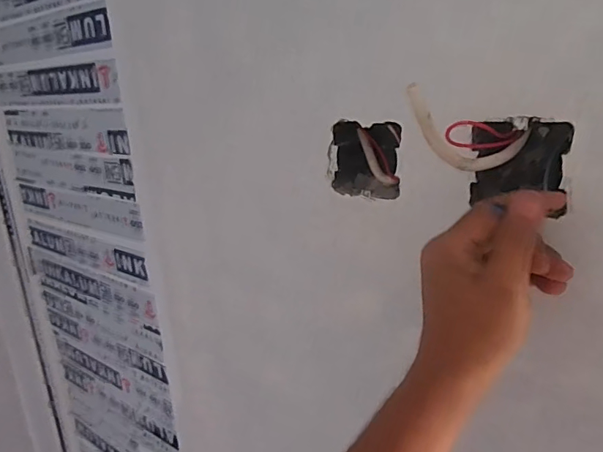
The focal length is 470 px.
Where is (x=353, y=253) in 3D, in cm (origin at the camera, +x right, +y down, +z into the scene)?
(4.7, 2.5, 43.5)

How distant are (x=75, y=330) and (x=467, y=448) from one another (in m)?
0.881

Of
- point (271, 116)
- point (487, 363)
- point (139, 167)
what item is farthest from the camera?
point (139, 167)

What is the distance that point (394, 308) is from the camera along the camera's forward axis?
1.379 feet

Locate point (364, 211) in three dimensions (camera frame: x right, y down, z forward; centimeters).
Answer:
(5.5, -1.3, 42.2)

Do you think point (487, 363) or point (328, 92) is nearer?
point (487, 363)

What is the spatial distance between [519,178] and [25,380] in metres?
1.245

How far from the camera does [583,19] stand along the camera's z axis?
29.2 cm

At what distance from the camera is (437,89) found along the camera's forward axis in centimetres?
34.8

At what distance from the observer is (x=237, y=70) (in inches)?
18.24

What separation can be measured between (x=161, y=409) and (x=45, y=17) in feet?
2.374

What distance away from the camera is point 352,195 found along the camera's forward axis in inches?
16.79

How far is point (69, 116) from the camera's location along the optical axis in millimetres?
788

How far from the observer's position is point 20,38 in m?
0.829

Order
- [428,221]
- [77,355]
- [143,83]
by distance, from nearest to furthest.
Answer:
[428,221] → [143,83] → [77,355]

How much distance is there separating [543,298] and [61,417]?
1.246 meters

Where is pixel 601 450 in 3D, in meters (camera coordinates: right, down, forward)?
(0.214, 0.161, 0.349)

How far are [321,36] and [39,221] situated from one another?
0.808 metres

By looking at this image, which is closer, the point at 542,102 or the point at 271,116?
the point at 542,102

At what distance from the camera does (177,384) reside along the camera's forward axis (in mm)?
688

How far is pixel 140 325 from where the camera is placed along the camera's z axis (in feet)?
2.801

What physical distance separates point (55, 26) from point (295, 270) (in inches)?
24.04
